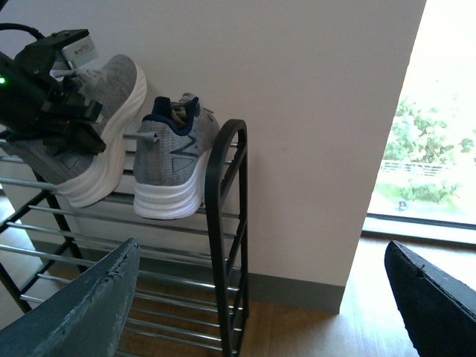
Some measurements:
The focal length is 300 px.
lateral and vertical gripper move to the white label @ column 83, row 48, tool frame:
17.9 cm to the left, 3.5 cm up.
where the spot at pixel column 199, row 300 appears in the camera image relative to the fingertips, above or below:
Below.
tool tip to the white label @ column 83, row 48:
33.2 cm.
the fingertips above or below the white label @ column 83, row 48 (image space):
Below.
